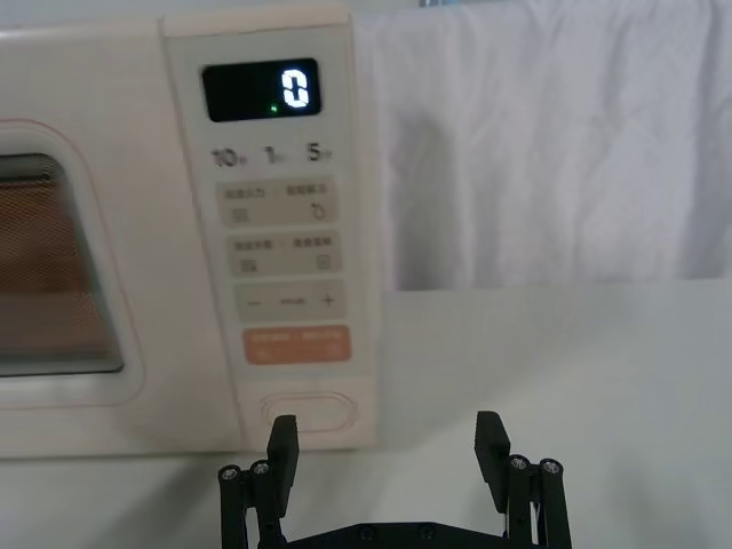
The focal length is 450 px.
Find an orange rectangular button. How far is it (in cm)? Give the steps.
Location: (316, 343)
Edge pixels: (245, 347), (350, 343)
Size in the image = √((350 − 245)² + (347 − 343)²) = 105 px
Actual size ≈ 5.8 cm
Depth = focal length × actual size / size in the image = 450 × 5.8 / 105 = 24.9 cm
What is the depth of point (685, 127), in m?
0.523
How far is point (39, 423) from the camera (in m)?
0.276
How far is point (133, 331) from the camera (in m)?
0.250
